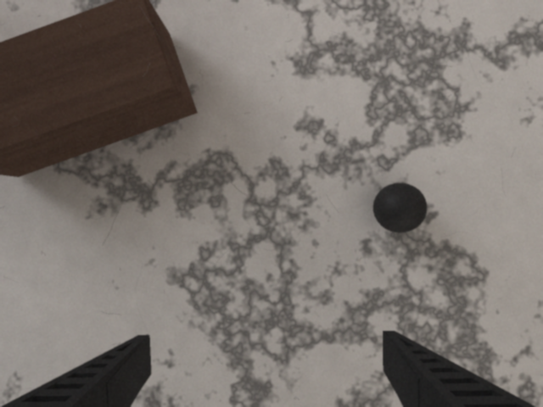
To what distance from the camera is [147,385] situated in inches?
7.29

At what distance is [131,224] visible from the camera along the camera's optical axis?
0.187m

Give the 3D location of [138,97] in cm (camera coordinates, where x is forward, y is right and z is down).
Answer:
(14.8, -6.2, -4.9)

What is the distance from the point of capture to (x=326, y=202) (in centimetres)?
18.5

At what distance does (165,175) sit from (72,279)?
0.083 metres

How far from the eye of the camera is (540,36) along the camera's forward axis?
0.603 feet

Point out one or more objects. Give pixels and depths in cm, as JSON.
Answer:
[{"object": "ball", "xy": [400, 208], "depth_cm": 15.8}, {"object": "block", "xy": [87, 85], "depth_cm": 14.8}]

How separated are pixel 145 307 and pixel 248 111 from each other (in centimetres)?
13.1

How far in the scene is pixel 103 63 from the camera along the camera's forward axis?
0.148m

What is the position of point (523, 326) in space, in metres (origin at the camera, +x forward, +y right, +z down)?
(0.181, 0.145, 0.071)

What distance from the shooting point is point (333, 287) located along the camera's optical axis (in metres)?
0.184

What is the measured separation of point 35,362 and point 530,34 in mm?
349

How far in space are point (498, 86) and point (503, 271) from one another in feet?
0.352

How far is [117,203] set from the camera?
187 millimetres

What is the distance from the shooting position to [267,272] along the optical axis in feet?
0.606
